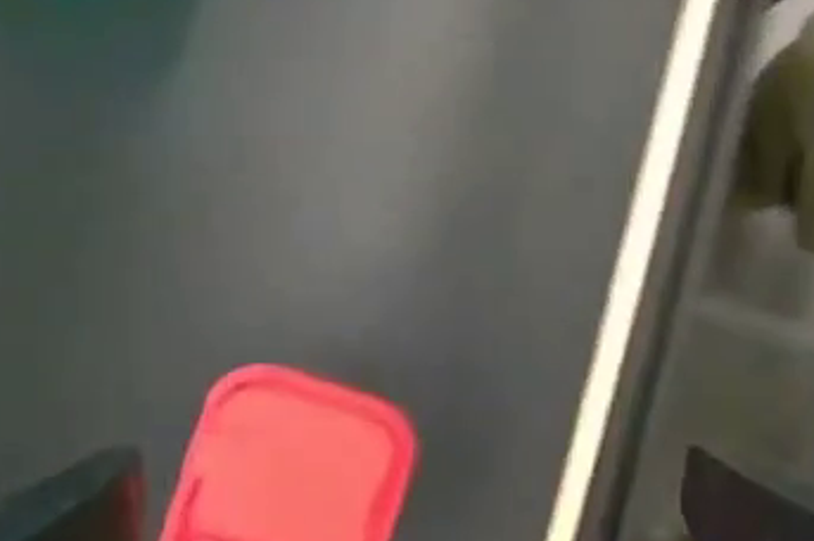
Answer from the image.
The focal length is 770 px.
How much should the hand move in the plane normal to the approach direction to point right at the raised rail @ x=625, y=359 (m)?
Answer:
right by 0.083 m, down by 0.039 m
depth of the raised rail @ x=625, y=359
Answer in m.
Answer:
0.260 m
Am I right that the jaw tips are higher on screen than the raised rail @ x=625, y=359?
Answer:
no
